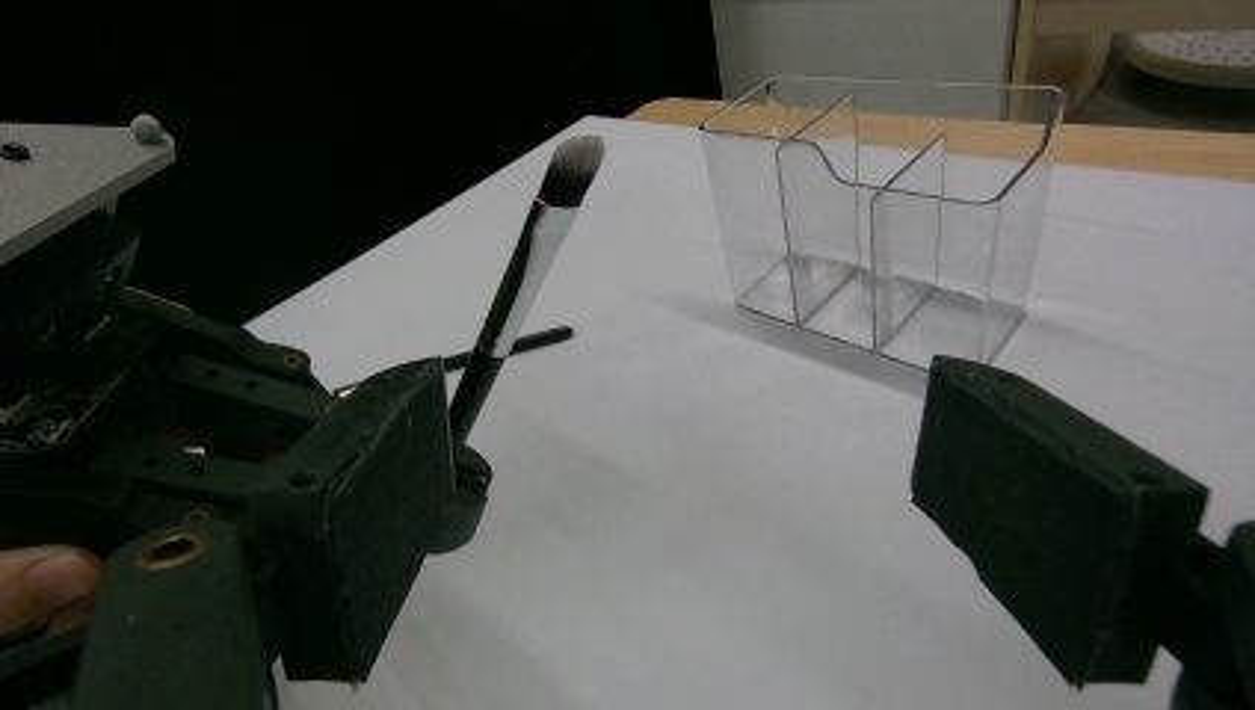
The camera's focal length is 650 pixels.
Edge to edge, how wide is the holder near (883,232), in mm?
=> Roughly 131 mm.
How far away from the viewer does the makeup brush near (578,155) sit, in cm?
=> 11.1 cm from the camera.
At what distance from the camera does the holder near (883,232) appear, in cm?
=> Roughly 24.8 cm from the viewpoint.
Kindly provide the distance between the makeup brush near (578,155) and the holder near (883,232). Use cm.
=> Around 17.5 cm, point to point.
